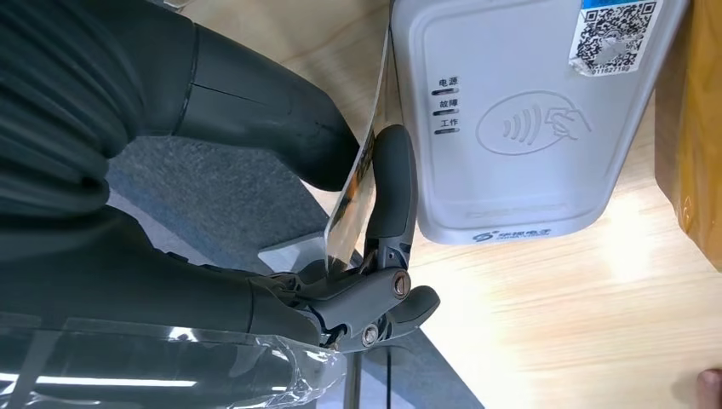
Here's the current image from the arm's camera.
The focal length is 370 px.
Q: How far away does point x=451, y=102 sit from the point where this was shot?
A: 13.6 centimetres
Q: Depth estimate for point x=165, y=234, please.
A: 151.1 centimetres
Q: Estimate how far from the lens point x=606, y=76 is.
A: 12.3 centimetres
